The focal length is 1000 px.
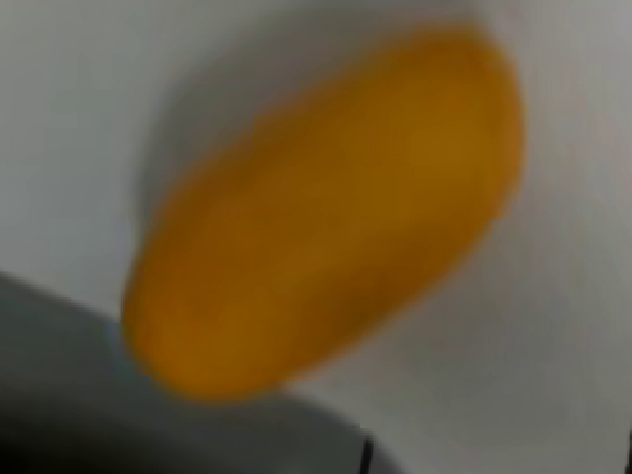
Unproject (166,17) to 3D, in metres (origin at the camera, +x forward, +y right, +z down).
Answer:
(0.282, -0.043, -0.063)

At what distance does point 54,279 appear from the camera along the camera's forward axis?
1.061ft

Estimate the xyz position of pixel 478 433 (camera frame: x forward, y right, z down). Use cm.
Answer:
(30.0, 4.7, 5.8)

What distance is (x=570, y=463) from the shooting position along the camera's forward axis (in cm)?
29.6

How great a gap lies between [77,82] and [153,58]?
0.027 m

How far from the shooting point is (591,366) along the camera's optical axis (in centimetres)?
28.2

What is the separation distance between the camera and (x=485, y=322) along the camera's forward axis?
28.6cm

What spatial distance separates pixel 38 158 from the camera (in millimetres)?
309

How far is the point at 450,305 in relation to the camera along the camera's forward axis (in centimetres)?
28.8

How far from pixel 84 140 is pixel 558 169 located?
13.9 centimetres

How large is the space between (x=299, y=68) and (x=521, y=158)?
65mm

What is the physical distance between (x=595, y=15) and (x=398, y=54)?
4.9 centimetres

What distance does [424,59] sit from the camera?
0.826 ft

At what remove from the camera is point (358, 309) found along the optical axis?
10.15 inches

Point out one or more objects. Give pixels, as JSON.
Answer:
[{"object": "mango", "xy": [330, 209]}]
